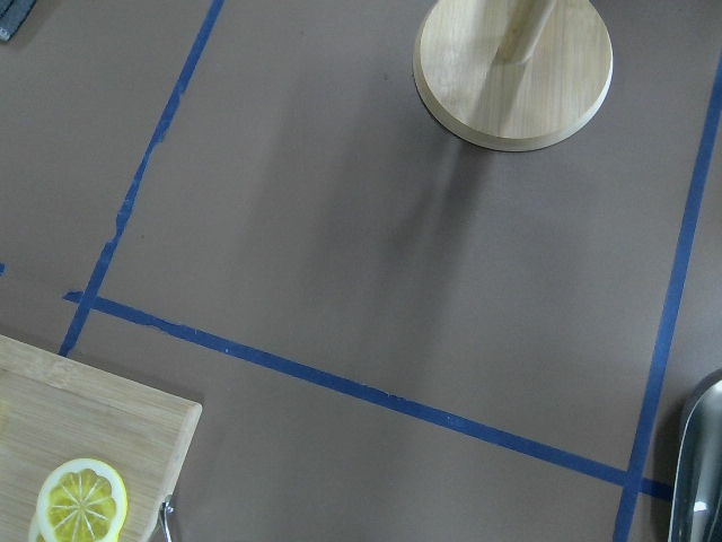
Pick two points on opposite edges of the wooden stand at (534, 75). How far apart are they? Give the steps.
Physical size ≈ 14.6 cm
Endpoints: (415, 75), (610, 75)
Apparent size = 610 − 415 = 195 px
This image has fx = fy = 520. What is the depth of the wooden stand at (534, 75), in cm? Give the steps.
Distance from the camera = focal length × physical size / apparent size = 520 × 14.6 / 195 = 38.9 cm
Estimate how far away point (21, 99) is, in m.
0.421
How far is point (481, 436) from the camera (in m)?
0.353
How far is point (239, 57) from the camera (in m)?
0.420
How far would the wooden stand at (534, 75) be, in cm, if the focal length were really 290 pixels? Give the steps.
Distance from the camera = focal length × physical size / apparent size = 290 × 14.6 / 195 = 21.7 cm
